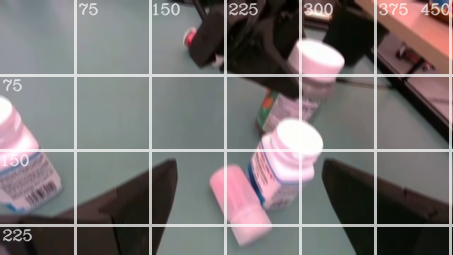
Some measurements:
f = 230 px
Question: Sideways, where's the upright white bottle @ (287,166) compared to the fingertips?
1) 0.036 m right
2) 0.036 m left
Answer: 1

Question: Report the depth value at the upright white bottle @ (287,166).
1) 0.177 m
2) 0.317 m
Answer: 1

